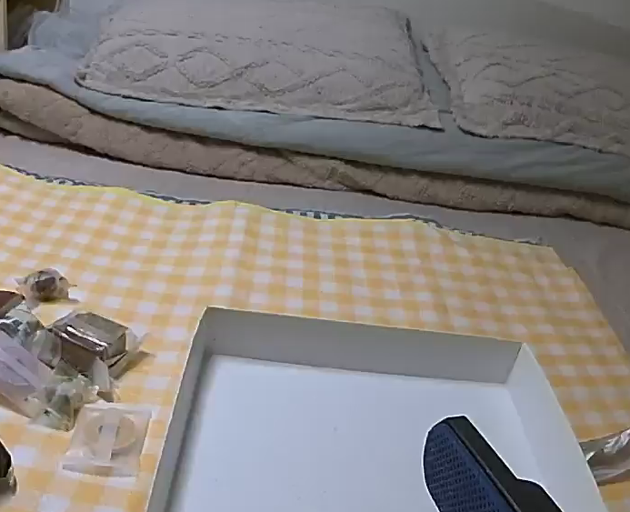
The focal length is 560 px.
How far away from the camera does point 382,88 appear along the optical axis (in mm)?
1104

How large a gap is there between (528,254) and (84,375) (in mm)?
677

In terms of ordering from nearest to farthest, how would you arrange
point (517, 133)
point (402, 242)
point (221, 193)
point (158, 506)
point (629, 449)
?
point (158, 506) < point (629, 449) < point (402, 242) < point (221, 193) < point (517, 133)

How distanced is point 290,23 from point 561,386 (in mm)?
946

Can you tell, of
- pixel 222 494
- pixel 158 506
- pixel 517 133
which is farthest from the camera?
pixel 517 133

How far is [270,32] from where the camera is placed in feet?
3.737

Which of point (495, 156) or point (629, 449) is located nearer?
point (629, 449)

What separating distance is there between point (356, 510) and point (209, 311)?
0.228 meters

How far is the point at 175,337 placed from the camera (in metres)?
0.540

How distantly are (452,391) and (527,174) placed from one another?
25.69 inches

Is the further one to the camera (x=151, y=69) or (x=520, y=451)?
(x=151, y=69)

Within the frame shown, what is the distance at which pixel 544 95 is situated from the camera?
1.133 metres

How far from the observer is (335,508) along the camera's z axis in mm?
387

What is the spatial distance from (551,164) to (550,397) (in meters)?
0.704

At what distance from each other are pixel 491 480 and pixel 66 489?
0.357 metres

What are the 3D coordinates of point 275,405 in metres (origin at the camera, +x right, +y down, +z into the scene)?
(-0.032, 0.130, 0.478)

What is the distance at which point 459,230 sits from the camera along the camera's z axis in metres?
0.956

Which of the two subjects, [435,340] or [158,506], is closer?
[158,506]

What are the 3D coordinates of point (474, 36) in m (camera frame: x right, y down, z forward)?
(0.412, -0.526, 1.269)

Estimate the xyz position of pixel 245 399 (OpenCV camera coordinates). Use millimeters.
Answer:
(-59, 126, 477)

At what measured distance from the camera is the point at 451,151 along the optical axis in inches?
41.06

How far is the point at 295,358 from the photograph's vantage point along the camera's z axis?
0.535 m

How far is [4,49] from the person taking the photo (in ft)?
3.459
